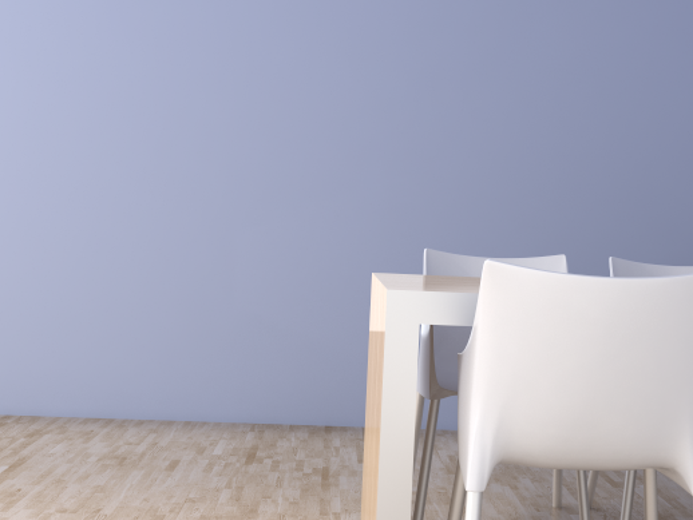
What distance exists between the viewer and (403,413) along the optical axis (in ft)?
7.82

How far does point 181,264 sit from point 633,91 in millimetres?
2081

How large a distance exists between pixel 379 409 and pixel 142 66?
296cm

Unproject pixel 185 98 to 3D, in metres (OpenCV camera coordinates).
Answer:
(-0.68, -0.69, 5.06)

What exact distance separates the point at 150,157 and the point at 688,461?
3334mm

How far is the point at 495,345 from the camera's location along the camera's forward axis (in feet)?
7.06

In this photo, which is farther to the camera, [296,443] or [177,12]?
[177,12]

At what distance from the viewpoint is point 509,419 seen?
217cm

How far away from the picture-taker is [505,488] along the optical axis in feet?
12.9

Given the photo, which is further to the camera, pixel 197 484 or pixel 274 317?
pixel 274 317

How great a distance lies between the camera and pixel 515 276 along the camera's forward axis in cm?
211

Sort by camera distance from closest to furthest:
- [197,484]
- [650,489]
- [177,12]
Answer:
[650,489] → [197,484] → [177,12]

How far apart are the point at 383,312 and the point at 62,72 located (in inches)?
118

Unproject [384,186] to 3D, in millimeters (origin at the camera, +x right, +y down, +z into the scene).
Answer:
(164, -315, 5078)

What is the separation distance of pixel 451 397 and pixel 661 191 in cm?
128

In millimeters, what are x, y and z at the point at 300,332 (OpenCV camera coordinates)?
(-194, 307, 5089)

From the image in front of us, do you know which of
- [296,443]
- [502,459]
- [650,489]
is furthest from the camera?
[296,443]

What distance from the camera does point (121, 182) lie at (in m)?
5.07

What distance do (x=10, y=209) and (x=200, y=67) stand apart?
99 cm

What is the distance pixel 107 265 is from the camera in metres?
5.08

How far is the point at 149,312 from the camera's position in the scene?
508cm

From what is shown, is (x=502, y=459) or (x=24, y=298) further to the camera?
(x=24, y=298)

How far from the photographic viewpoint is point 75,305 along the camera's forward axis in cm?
508
